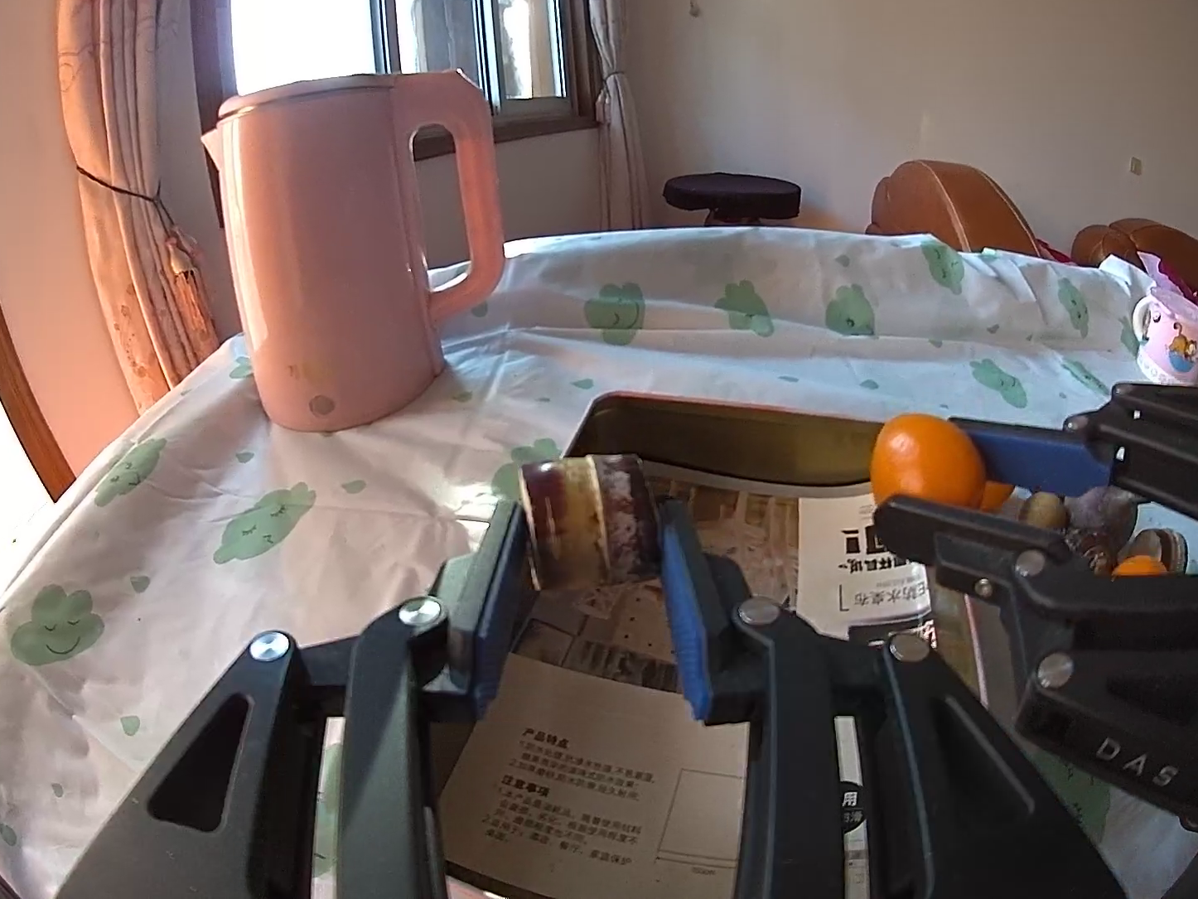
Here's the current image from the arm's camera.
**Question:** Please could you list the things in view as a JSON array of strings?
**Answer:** ["pink kettle", "white tablecloth with green patterns", "tray lined with printed paper", "dark and yellowish cylindrical piece", "orange fruit", "black and blue grippers", "pink cup", "dark round stool", "brown leather seats", "curtains", "window"]

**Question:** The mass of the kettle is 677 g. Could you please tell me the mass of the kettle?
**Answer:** The kettle's mass is 677 g.

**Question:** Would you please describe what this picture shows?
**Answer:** A black and blue gripper holds a short, dark and yellowish cylindrical piece above a paper-lined tray on a table with a green-patterned white cloth, with a pink kettle to the left and a second gripper holding an orange fruit to the right.

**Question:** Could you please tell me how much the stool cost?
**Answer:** I can't tell the stool's price from this photo.

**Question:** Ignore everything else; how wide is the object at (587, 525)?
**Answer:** about 1.1 in

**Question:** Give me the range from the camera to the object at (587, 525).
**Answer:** about 4.1 in

